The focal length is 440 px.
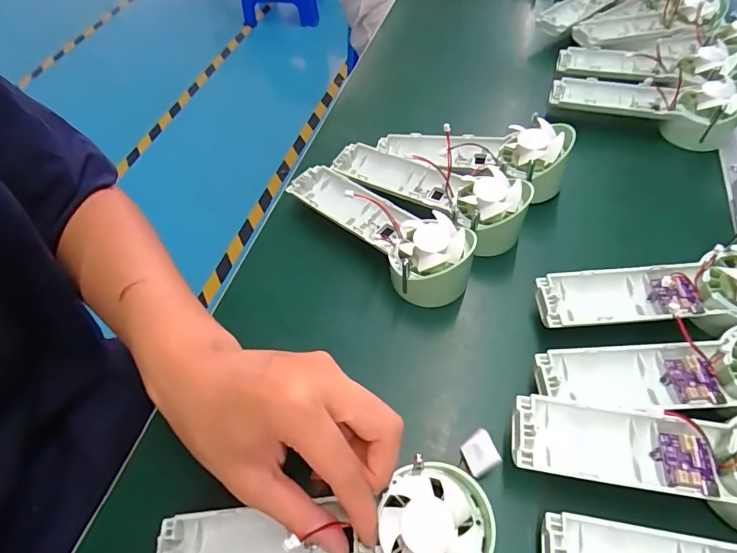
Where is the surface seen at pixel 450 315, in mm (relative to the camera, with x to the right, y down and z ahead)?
(64, 31, 344)

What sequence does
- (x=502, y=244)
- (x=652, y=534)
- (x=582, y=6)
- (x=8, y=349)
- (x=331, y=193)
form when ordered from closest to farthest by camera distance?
(x=652, y=534) < (x=8, y=349) < (x=502, y=244) < (x=331, y=193) < (x=582, y=6)

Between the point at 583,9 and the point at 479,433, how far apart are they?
0.558 metres

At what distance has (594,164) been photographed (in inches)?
16.69

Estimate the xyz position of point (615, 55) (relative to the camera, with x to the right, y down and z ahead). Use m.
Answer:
(0.270, -0.240, 0.474)

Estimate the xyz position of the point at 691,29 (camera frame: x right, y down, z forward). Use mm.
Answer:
(368, -281, 492)

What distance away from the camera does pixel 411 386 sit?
12.39 inches

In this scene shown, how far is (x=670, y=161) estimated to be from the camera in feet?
1.402

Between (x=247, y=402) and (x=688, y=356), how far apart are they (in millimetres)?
269

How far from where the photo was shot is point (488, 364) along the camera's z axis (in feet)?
1.038

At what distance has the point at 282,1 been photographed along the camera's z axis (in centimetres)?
206.5

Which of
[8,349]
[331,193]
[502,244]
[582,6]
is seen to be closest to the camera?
[8,349]

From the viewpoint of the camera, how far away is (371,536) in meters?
0.230

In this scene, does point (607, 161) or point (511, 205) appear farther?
point (607, 161)

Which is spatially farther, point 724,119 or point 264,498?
point 724,119

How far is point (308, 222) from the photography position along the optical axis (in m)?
0.391

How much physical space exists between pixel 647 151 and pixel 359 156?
288mm

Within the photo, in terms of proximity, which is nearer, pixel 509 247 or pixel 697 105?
pixel 509 247

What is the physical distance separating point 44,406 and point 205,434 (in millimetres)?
185

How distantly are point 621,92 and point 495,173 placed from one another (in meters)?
0.206

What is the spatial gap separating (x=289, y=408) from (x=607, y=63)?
0.490 metres

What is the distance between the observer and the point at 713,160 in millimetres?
419

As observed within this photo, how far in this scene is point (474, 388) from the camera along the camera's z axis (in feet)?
1.002
